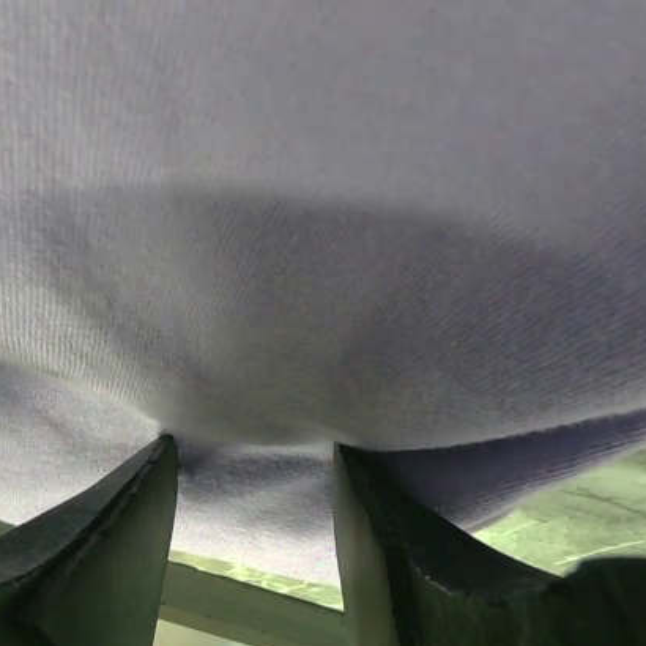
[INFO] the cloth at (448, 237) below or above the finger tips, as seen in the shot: above
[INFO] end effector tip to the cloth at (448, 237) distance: 8.3 cm
